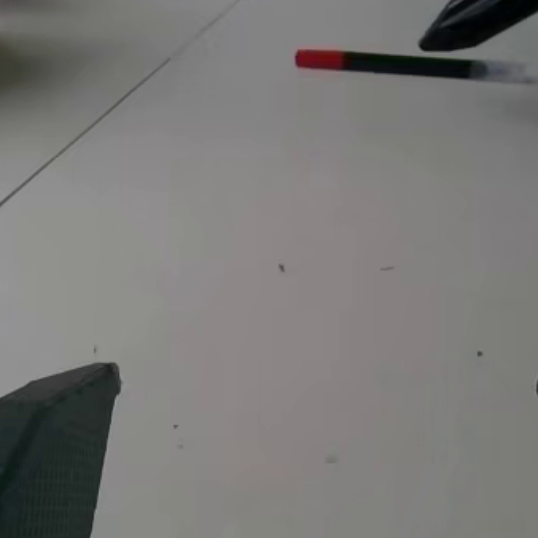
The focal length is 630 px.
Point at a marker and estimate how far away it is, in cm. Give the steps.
Position in the image: (409, 66)
Opposite edges: (295, 58), (525, 73)
Apparent span = √((525 - 295)² + (73 - 58)²) = 230 px
Real span ≈ 14.2 cm
Distance from the camera = focal length × real span / apparent span = 630 × 14.2 / 230 = 38.9 cm
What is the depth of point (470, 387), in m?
0.206
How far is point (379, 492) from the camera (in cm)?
18.1
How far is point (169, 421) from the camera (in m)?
0.205
